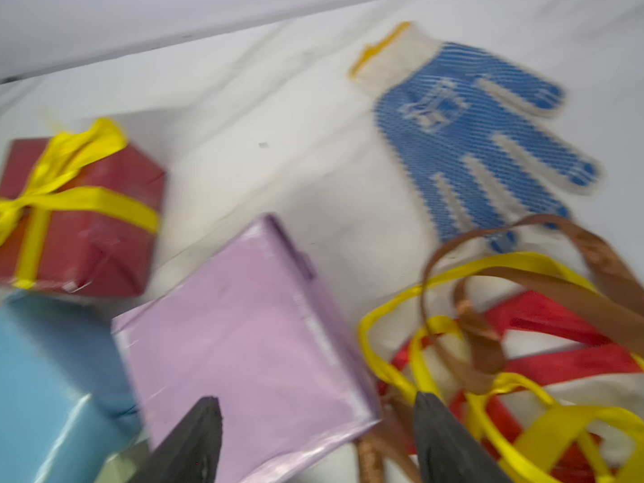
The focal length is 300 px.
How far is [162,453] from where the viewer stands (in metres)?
0.069

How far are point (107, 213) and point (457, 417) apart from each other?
313 mm

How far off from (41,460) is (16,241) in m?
0.173

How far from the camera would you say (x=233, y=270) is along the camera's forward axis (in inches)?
7.96

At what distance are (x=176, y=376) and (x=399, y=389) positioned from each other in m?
0.155

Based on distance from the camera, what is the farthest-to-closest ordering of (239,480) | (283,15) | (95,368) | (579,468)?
(283,15) > (95,368) > (579,468) > (239,480)

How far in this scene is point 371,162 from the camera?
283 millimetres

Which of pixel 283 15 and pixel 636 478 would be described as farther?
pixel 283 15

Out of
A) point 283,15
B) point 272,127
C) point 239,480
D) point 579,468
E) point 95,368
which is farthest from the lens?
point 283,15

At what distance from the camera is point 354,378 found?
173 mm

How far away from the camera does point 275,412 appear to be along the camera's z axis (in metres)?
0.176

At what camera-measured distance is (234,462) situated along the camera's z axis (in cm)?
17.4

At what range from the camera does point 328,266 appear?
27.0cm

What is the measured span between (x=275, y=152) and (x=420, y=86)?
0.149 m

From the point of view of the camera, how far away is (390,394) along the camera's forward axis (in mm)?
227

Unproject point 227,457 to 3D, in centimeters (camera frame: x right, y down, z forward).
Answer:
(-5.5, 11.7, 17.6)

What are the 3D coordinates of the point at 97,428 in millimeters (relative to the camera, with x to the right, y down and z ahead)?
(-166, 128, 219)

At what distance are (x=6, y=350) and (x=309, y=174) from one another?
0.285 m

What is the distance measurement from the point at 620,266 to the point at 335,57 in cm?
29.2

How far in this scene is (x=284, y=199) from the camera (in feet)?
0.969

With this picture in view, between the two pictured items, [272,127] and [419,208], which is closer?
[419,208]

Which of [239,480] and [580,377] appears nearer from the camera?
[239,480]

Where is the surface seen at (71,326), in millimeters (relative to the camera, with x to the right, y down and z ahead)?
(-230, 72, 270)
